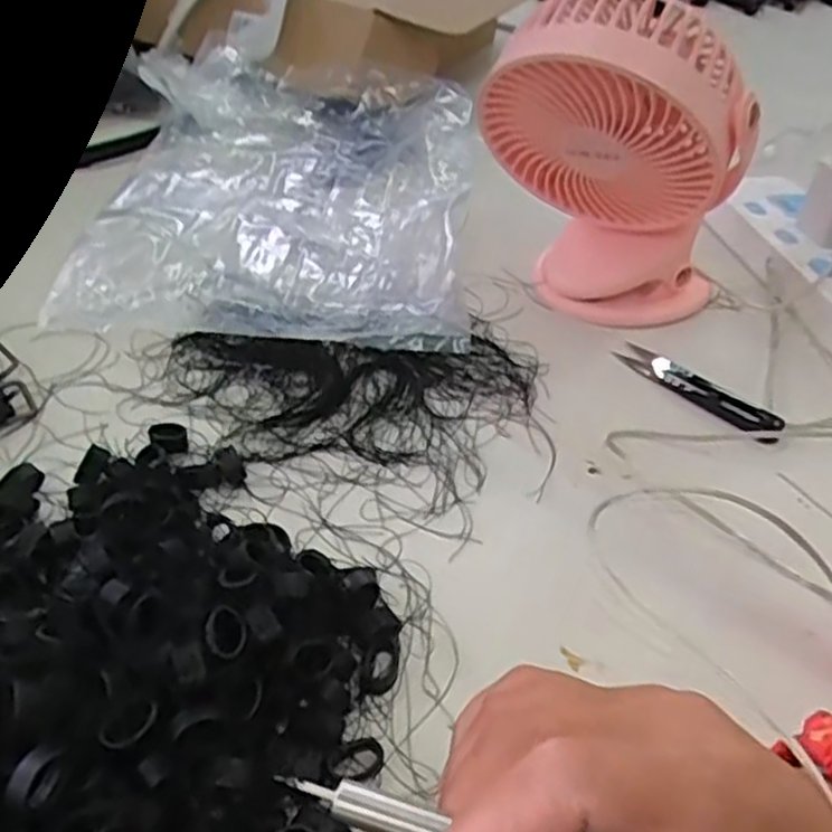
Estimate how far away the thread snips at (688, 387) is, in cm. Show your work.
Endpoints: (618, 351), (777, 433)
Real span: about 10.1 cm
Span in pixels = sqrt((777 - 618)^2 + (433 - 351)^2) = 179 px
Focal length: about 820 px
Distance from the camera = focal length * real span / span in pixels = 820 * 10.1 / 179 = 46.3 cm
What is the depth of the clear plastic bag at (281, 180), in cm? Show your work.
Endpoints: (38, 317), (467, 317)
Real span: about 29.7 cm
Span in pixels = 467 - 38 = 429 px
Distance from the camera = focal length * real span / span in pixels = 820 * 29.7 / 429 = 56.8 cm
